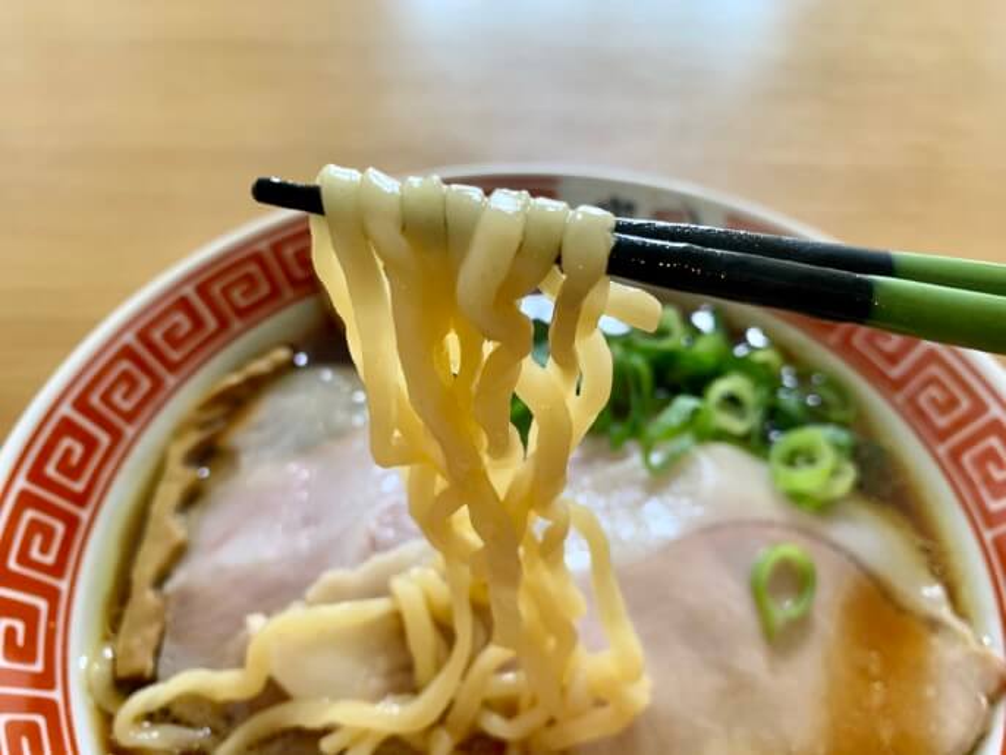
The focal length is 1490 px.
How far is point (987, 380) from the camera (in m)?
0.261
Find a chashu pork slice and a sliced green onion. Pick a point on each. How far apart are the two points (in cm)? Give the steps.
Chashu pork slice: pixel (277, 518), depth ≈ 26.3 cm
Sliced green onion: pixel (788, 603), depth ≈ 25.1 cm
Difference across the image ≈ 8.9 cm
Depth difference = 26.3 − 25.1 = 1.2 cm
Total distance = √(difference across the image² + depth difference²) = √(8.9² + 1.2²) = 9.0 cm
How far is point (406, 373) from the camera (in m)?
0.197
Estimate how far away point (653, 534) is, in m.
0.258
